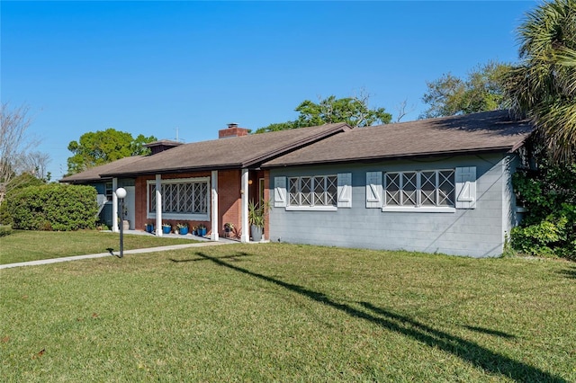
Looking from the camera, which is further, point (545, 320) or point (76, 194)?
point (76, 194)

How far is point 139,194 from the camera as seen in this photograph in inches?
860

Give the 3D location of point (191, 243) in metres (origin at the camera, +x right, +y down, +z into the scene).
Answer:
(-3.27, 1.75, 15.69)

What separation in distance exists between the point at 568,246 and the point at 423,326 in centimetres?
763

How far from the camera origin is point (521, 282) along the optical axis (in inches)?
327

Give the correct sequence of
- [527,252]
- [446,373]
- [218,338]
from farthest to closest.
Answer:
[527,252], [218,338], [446,373]

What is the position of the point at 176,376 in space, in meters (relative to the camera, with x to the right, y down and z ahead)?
(-0.99, 1.64, 4.11)

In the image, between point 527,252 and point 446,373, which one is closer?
point 446,373

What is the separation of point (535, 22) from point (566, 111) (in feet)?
9.26

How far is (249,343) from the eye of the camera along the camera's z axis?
16.3ft

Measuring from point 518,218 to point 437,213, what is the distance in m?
1.97

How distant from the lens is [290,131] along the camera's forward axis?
792 inches

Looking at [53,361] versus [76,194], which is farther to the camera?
[76,194]

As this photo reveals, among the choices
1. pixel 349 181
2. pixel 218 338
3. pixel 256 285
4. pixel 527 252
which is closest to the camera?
pixel 218 338

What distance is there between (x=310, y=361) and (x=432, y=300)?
318cm

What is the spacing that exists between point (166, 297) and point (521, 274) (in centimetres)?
673

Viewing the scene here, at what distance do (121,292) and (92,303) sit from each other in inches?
29.8

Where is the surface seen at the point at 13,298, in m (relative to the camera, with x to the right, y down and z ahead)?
(-4.30, 1.68, 7.25)

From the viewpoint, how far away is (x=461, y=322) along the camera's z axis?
18.8 ft

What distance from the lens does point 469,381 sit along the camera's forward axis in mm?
3934

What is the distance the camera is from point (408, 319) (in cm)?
587

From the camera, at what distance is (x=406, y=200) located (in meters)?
12.9

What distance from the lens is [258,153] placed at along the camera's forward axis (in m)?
15.9
